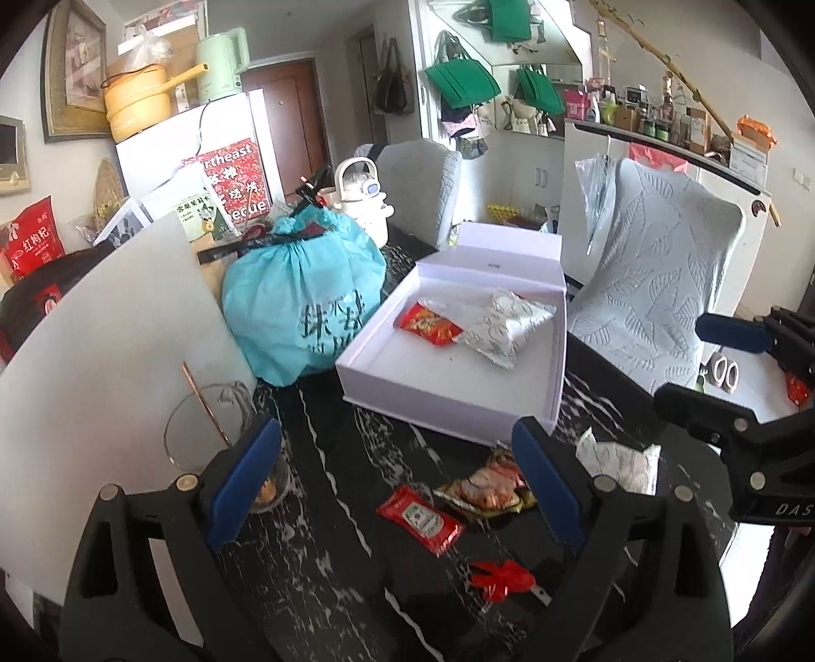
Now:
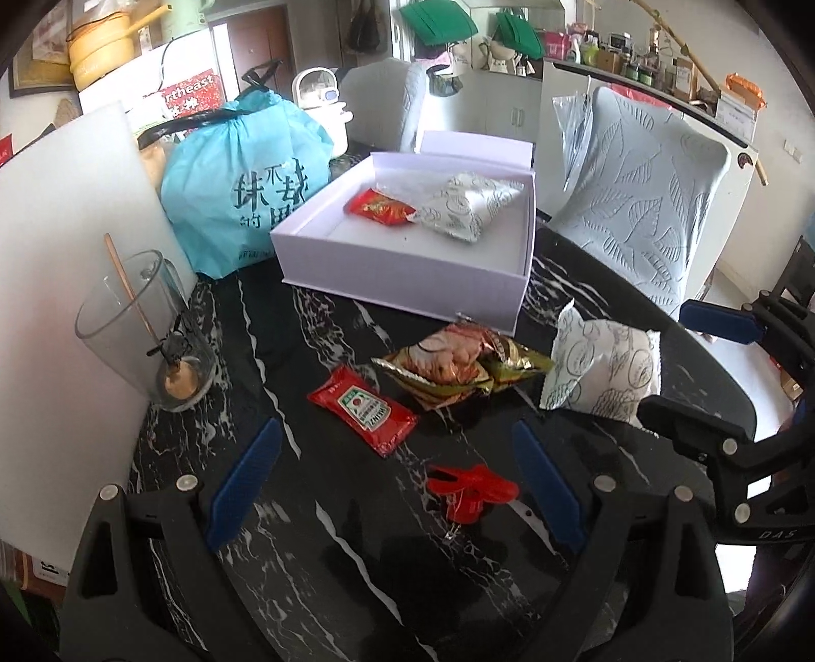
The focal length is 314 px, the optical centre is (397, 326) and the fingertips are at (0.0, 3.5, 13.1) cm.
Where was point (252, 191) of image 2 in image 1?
[317, 324]
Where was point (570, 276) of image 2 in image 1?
[591, 392]
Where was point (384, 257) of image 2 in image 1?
[437, 400]
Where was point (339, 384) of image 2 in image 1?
[402, 500]
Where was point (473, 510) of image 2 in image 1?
[502, 594]
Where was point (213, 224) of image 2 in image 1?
[278, 347]
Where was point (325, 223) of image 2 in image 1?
[379, 342]
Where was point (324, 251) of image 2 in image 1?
[386, 387]
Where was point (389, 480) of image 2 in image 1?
[440, 569]
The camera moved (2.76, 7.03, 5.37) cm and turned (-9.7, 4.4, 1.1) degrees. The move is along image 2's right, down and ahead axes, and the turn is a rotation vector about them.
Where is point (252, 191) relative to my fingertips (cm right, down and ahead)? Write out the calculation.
In image 1: (317, 324)
Lens distortion: too large to triangulate
Estimated depth ~ 24.4 cm
Right of the camera ~ -13.2 cm
Down from the camera ~ -12.3 cm
Offset = (right, down, depth) - fingertips = (-13.2, -12.3, 24.4) - (0.0, 3.5, 13.1) = (-13.2, -15.8, 11.3) cm
Between the fingers? no
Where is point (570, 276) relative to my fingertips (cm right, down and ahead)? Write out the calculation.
In image 1: (591, 392)
Lens distortion: too large to triangulate
Estimated depth ~ 28.9 cm
Right of the camera ~ 18.0 cm
Down from the camera ~ -5.2 cm
Offset = (right, down, depth) - fingertips = (18.0, -5.2, 28.9) - (0.0, 3.5, 13.1) = (18.0, -8.7, 15.8) cm
Between the fingers? no
